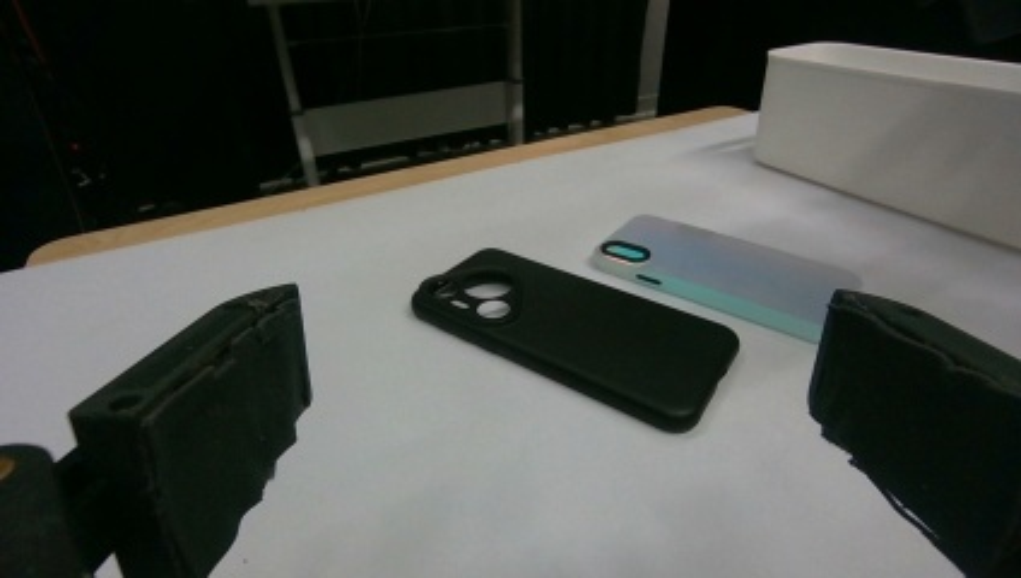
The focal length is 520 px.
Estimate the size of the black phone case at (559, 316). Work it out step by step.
True span ~ 15.5 cm
Edge pixels: (454, 269), (713, 387)
Span in pixels = sqrt((713 - 454)**2 + (387 - 269)**2) = 285 px
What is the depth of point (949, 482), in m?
0.065
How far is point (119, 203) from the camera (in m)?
1.647
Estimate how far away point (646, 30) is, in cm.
250.9
